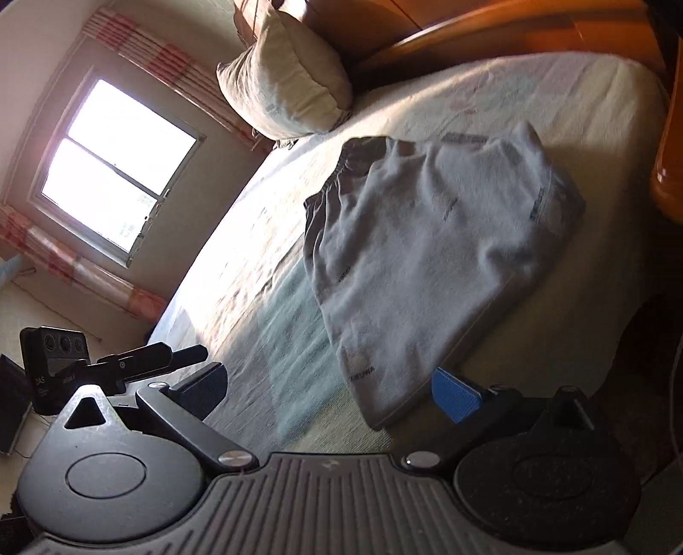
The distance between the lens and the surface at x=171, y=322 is 46 inches.
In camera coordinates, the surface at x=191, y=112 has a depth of 84 inches.
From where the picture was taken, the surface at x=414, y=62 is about 18 inches away.
